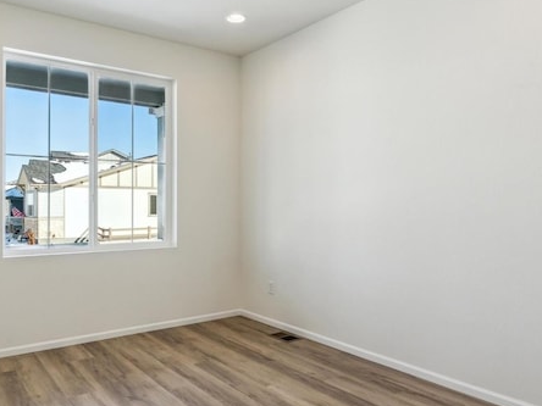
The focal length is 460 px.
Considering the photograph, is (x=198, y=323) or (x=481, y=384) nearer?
(x=481, y=384)

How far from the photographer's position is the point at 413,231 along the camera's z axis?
3.21m

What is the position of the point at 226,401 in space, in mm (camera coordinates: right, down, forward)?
(-268, 1185, 2750)

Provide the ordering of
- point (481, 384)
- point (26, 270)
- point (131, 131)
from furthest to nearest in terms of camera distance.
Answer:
point (131, 131), point (26, 270), point (481, 384)

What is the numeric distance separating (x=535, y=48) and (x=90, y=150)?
3331 mm

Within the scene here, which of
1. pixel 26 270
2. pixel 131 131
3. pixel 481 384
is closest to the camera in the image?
pixel 481 384

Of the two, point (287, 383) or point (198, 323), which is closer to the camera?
point (287, 383)

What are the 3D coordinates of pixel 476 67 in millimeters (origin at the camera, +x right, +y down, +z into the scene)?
(1239, -819, 2858)

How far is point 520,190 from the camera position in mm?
2654

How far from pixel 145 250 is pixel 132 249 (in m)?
0.13

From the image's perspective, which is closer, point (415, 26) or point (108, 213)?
point (415, 26)

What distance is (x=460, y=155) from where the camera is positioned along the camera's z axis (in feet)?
9.64

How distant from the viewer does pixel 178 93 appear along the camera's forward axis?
4.41m

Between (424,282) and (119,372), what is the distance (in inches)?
85.8

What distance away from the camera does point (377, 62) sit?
11.3ft

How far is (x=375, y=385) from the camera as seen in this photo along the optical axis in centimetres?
301

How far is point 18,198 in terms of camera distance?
3.63 metres

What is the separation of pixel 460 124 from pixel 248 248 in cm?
250

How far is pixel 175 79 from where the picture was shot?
14.4 feet

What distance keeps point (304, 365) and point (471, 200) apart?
1.63 meters

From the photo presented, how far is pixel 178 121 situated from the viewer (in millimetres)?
4416

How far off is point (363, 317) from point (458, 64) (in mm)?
1904

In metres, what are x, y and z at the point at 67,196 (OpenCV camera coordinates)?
(-1.73, -0.05, 3.87)
